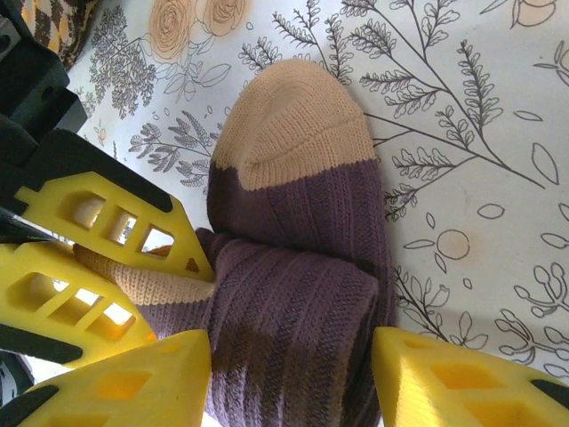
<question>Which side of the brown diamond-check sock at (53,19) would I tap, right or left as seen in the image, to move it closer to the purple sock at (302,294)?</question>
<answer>Left.</answer>
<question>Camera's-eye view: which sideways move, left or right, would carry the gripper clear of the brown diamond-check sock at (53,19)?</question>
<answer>Right.</answer>
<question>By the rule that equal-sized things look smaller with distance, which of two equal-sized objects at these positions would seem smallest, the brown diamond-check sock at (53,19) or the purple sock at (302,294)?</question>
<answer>The brown diamond-check sock.</answer>
